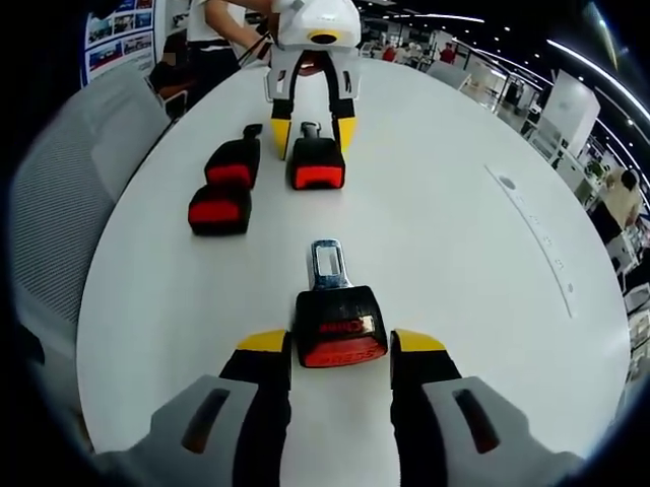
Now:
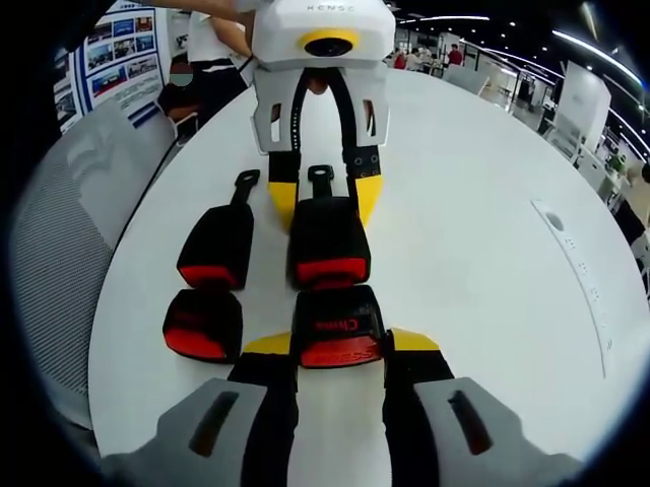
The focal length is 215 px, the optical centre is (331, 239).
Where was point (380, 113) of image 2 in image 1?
[354, 78]
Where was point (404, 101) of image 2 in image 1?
[384, 87]
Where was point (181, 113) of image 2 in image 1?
[170, 91]
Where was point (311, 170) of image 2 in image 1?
[303, 124]
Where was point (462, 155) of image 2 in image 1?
[427, 128]
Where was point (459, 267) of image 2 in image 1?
[414, 190]
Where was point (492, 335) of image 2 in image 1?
[443, 236]
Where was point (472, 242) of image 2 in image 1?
[426, 179]
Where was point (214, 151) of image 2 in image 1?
[219, 113]
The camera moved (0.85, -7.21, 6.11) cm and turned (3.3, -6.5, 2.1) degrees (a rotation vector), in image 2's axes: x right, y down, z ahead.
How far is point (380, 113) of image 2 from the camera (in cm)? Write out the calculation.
Match in image 1: (354, 78)
Lens distortion: too large to triangulate
Estimated depth ≈ 13.1 cm
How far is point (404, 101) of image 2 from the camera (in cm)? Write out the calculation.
Match in image 1: (384, 87)
Lens distortion: too large to triangulate
Estimated depth ≈ 45.4 cm
